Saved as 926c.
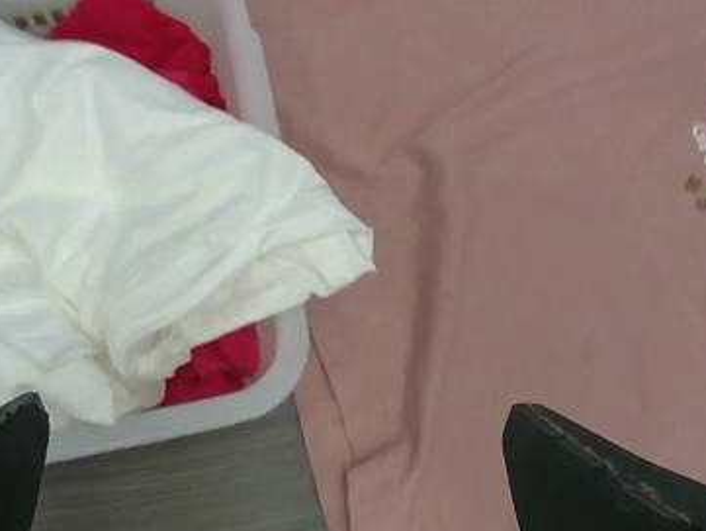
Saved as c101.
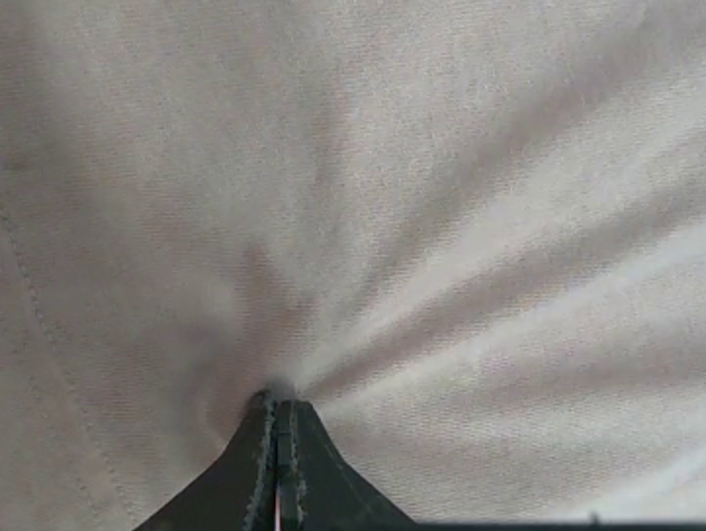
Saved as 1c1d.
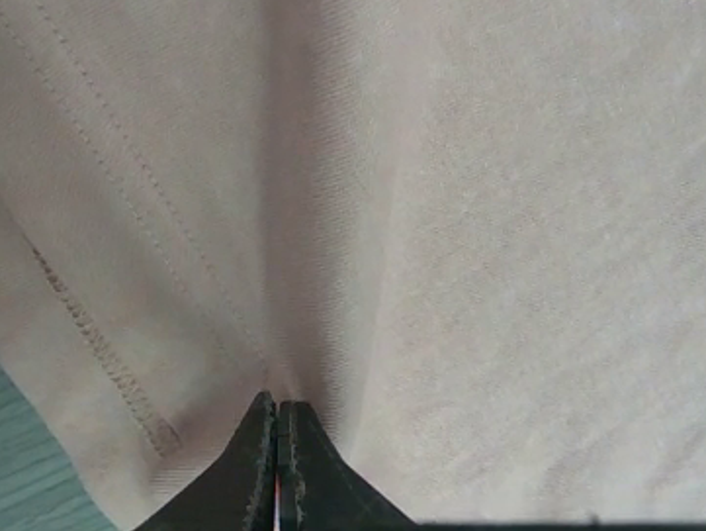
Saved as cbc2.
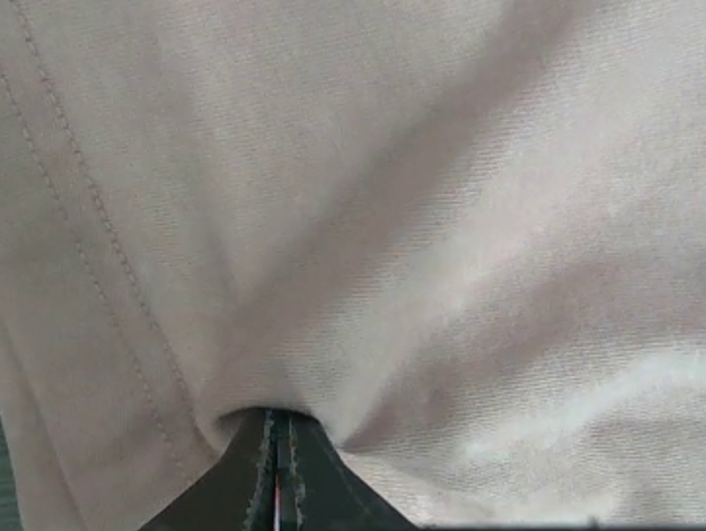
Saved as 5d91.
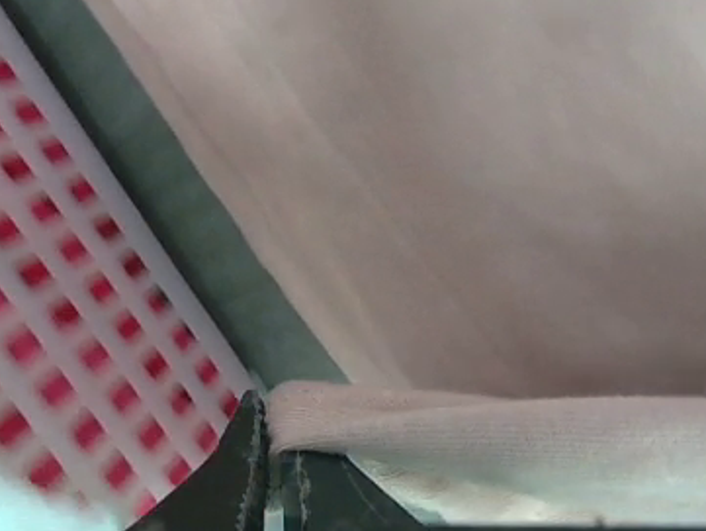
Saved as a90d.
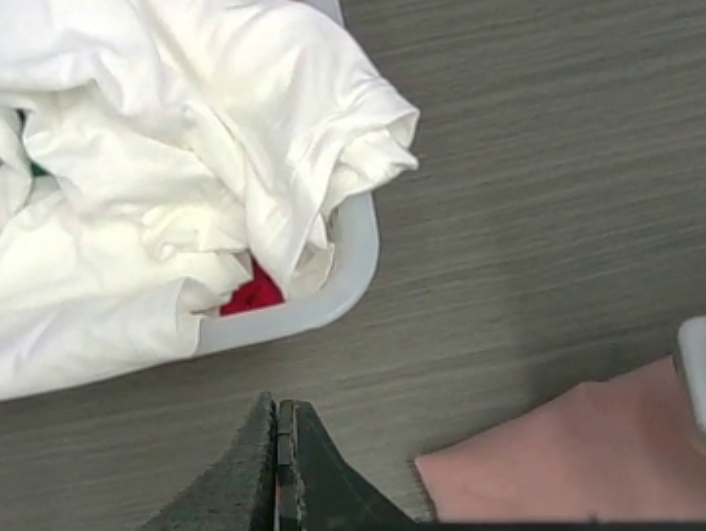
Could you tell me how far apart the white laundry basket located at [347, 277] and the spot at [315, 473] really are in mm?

around 214 mm

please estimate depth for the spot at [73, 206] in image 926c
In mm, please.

around 332 mm

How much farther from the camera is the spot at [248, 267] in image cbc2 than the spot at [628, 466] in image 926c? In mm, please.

34 mm

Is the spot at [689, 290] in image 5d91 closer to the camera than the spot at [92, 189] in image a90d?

yep

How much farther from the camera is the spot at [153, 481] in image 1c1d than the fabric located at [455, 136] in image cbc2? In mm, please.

36 mm

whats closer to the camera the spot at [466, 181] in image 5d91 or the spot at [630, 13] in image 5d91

the spot at [630, 13] in image 5d91

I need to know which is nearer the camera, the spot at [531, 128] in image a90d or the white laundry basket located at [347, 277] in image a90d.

the white laundry basket located at [347, 277] in image a90d

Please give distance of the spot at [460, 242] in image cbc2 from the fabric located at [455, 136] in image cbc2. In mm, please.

around 18 mm

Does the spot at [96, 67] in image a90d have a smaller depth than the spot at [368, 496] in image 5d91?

nope

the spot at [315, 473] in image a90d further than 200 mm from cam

nope

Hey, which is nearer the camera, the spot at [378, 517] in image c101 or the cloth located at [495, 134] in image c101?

the spot at [378, 517] in image c101

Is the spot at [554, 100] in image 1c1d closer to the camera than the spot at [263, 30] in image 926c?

yep

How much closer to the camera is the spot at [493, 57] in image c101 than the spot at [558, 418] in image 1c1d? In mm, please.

43 mm

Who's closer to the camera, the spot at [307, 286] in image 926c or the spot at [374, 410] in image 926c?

the spot at [307, 286] in image 926c

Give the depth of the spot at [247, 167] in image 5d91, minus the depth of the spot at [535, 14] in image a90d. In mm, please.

-299 mm

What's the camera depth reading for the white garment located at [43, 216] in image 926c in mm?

around 326 mm

